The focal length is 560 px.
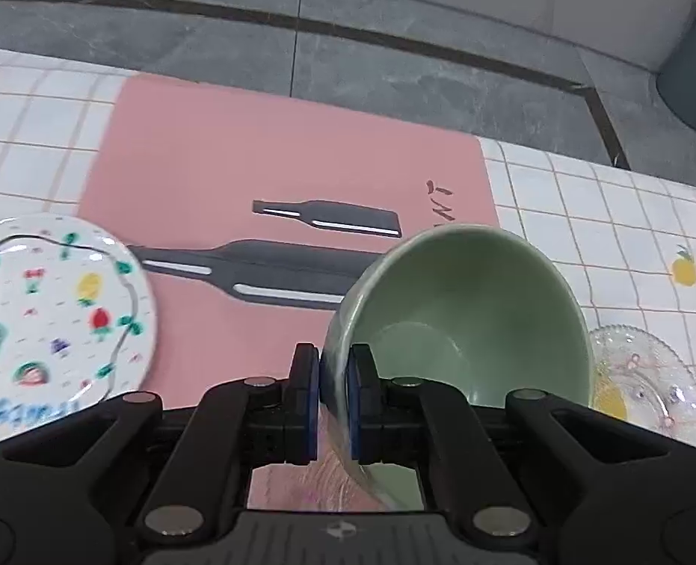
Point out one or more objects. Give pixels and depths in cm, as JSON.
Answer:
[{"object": "pink mat", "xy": [278, 145], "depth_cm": 39.0}, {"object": "painted plate", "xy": [31, 317], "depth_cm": 27.5}, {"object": "green bowl", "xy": [457, 317], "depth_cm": 20.6}]

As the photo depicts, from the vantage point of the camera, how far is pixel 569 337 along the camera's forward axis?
185mm

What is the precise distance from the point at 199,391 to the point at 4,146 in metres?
0.223

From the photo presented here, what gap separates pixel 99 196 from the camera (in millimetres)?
330

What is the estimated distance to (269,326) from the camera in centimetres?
31.7

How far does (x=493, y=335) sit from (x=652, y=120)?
139.9cm

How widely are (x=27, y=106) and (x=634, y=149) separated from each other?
4.172 ft

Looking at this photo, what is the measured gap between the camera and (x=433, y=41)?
3.936 ft

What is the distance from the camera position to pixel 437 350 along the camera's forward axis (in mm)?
207

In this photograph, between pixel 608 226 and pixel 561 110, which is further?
pixel 561 110

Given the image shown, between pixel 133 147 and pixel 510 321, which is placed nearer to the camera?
pixel 510 321

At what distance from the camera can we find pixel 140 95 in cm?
38.1

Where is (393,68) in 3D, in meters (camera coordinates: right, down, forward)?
(0.097, -0.448, 1.110)

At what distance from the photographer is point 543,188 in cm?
43.6

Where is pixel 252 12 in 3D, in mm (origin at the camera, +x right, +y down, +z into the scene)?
(-208, -582, 1096)

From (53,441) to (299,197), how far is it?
30.3 centimetres

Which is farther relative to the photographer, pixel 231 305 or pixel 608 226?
pixel 608 226

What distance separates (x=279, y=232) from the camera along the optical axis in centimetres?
35.0
